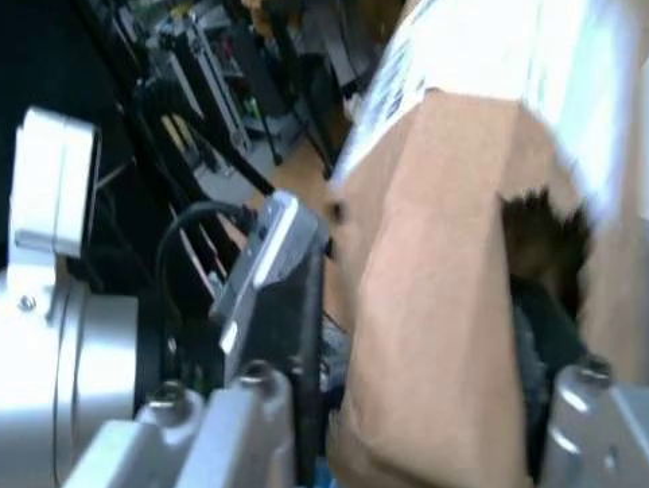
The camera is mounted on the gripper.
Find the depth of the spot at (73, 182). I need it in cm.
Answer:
Roughly 20.4 cm from the viewpoint.
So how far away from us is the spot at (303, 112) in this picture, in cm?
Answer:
211.9 cm or so.
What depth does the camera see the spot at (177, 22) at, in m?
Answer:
Roughly 2.710 m from the viewpoint.
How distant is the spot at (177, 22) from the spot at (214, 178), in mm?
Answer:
Around 725 mm, point to point.
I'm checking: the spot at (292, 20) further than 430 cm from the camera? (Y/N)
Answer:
N
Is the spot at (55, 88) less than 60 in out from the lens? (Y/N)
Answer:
Y
